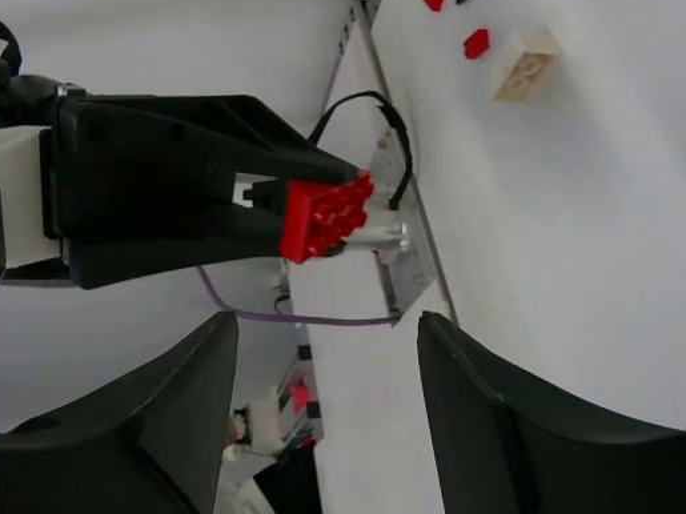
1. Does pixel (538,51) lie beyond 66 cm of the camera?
nope
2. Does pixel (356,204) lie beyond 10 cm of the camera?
yep
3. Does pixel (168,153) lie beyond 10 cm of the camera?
yep
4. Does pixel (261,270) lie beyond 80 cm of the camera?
yep
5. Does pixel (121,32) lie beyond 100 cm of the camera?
nope
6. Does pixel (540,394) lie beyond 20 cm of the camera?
nope
